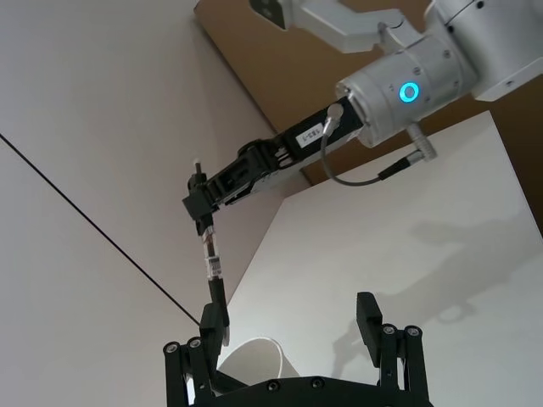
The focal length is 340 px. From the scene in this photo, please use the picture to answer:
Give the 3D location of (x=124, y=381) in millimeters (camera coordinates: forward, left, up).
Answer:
(494, 219, -265)

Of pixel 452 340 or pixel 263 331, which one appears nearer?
pixel 452 340

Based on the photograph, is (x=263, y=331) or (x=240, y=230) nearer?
(x=263, y=331)

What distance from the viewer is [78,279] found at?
1.595 ft

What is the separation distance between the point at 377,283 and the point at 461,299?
0.105 meters

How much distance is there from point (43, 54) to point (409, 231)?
0.623 metres

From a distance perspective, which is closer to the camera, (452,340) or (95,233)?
(452,340)

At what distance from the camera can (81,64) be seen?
0.562 m

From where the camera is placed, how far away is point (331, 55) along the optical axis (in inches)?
28.24

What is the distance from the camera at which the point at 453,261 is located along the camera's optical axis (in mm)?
395

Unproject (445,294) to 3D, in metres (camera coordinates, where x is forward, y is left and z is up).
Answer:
(0.368, -0.194, -0.099)

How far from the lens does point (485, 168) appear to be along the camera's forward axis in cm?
49.4

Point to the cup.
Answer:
(254, 354)

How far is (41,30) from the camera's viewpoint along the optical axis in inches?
20.61

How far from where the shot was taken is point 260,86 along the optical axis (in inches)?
33.18

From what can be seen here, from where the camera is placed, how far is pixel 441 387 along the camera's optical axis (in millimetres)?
292

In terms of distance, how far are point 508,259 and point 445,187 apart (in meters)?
0.181

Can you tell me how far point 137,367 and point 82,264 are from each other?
0.593 ft
